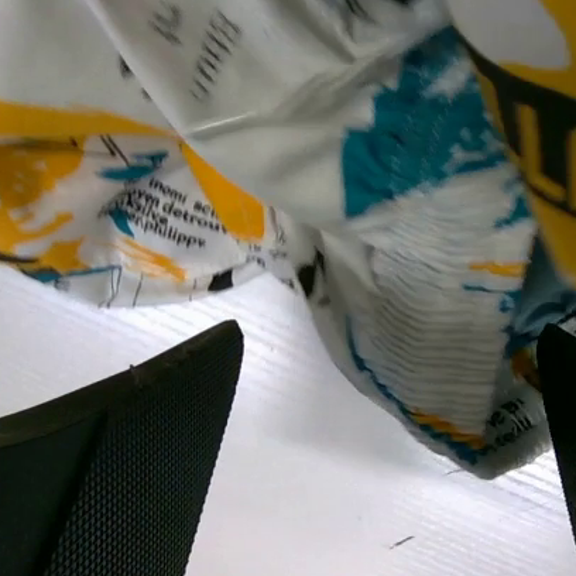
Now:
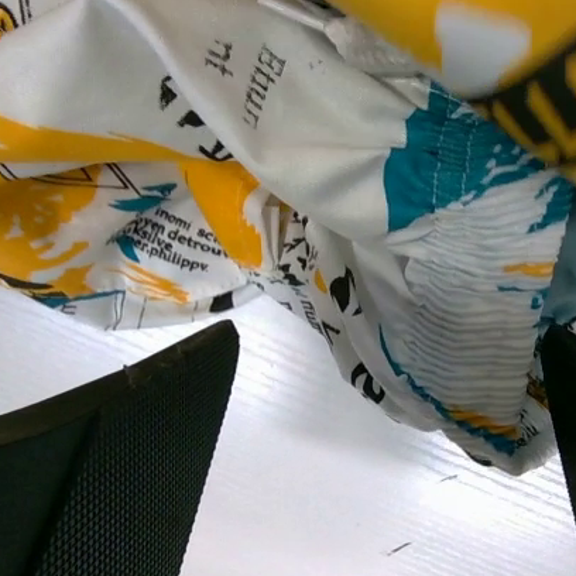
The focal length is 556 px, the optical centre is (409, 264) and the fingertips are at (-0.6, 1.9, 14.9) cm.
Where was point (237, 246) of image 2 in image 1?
[237, 218]
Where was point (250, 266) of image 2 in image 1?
[251, 238]
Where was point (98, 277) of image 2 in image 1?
[91, 252]
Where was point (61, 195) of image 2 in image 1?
[44, 162]
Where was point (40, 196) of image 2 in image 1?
[21, 164]
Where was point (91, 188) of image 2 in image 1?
[76, 155]
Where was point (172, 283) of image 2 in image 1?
[169, 259]
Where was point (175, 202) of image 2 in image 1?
[168, 172]
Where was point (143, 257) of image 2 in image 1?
[137, 232]
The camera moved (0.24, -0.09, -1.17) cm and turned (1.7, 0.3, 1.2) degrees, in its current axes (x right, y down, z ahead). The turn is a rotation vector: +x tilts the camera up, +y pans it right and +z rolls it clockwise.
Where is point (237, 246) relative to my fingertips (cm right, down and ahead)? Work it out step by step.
Same point in image 1: (237, 218)
Lens distortion: small
Without the rotation = (237, 218) rotated by (-1.7, -0.3, -1.2) degrees = (233, 238)
Shift in y = 238 - 246 = -8 px, too small to triangulate
Depth by eye ≈ 16.3 cm
Right of the camera = (x - centre x) · depth / focal length = (237 - 409) · 16.3 / 556 = -5.0 cm
Down from the camera = (y - centre y) · depth / focal length = (246 - 264) · 16.3 / 556 = -0.5 cm
Offset = (right, down, depth) - fingertips = (-5.0, -0.5, 16.3) - (-0.6, 1.9, 14.9) = (-4.4, -2.4, 1.4) cm
Between the fingers? no
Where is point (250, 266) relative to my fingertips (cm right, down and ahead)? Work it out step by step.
Same point in image 1: (251, 238)
Lens distortion: small
Without the rotation = (251, 238) rotated by (-1.7, -0.3, -1.2) degrees = (248, 258)
Shift in y = 258 - 266 = -8 px, too small to triangulate
Depth by eye ≈ 16.6 cm
Right of the camera = (x - centre x) · depth / focal length = (250 - 409) · 16.6 / 556 = -4.7 cm
Down from the camera = (y - centre y) · depth / focal length = (266 - 264) · 16.6 / 556 = 0.1 cm
Offset = (right, down, depth) - fingertips = (-4.7, 0.1, 16.6) - (-0.6, 1.9, 14.9) = (-4.1, -1.8, 1.7) cm
Between the fingers? no
